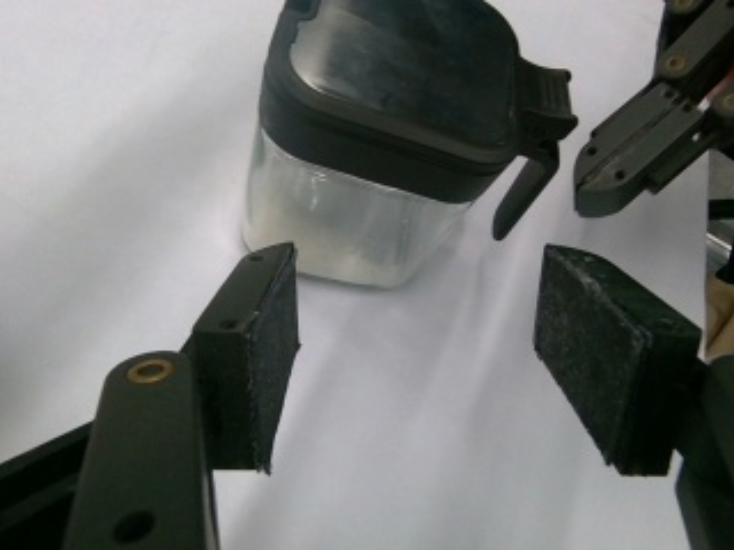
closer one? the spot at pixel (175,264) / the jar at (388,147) the jar at (388,147)
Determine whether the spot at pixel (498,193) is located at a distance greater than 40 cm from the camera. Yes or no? no
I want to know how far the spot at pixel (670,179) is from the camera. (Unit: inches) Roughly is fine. about 6 in
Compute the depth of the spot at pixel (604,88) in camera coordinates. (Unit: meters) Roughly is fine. about 0.32 m
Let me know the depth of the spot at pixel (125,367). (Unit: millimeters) about 71 mm
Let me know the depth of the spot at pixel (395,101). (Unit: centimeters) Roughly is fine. about 13 cm
